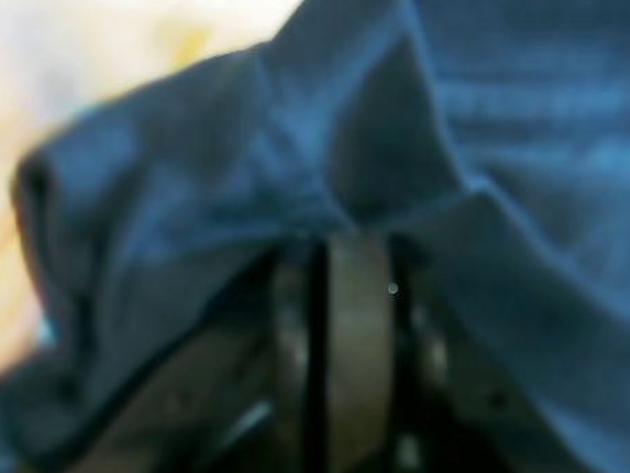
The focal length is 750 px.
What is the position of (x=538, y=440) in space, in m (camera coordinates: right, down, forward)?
(0.023, 0.021, 0.075)

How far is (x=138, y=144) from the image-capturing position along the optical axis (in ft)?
0.373

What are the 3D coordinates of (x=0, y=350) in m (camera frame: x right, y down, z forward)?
(-0.043, 0.016, 0.103)

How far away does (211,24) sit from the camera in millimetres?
129

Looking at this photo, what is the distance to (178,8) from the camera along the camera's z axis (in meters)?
0.128

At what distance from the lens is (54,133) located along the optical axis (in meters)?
0.113

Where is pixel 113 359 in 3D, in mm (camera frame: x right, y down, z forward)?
(-27, 17, 101)

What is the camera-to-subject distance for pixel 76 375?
0.101 meters

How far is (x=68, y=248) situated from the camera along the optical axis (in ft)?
0.345

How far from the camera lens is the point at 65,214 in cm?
10.7

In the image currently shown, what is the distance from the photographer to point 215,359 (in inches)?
3.53

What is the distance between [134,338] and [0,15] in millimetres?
50

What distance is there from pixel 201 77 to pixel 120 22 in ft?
0.048

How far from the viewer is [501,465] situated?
0.239ft
